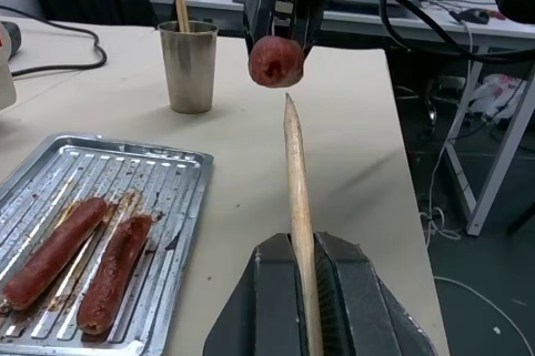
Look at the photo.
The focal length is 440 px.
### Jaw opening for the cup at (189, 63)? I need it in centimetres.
5.2

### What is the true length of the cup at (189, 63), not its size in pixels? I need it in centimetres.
8.1

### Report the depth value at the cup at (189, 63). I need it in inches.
17.5

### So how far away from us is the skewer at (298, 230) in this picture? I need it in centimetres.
10.0

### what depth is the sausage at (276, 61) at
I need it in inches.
8.8

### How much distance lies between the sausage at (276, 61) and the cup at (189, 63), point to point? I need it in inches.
9.8

